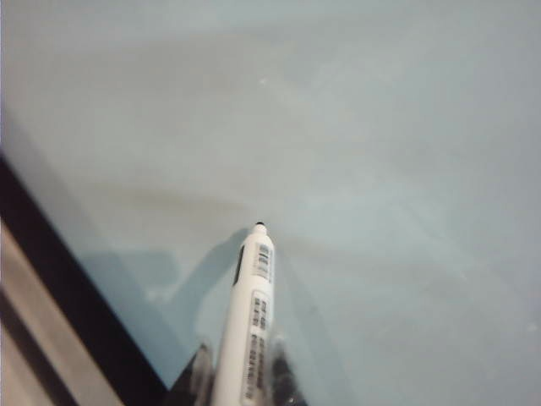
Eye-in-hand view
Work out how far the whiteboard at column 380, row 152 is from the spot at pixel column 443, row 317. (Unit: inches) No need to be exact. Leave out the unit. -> 3
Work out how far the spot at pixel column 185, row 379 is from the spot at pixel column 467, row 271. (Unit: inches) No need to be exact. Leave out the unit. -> 5
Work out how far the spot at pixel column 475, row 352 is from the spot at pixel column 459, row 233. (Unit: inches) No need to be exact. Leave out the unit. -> 2
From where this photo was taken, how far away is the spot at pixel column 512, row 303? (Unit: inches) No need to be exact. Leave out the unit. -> 6
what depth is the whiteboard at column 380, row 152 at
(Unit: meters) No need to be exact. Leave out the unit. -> 0.17
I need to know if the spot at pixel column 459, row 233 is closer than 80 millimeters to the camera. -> no
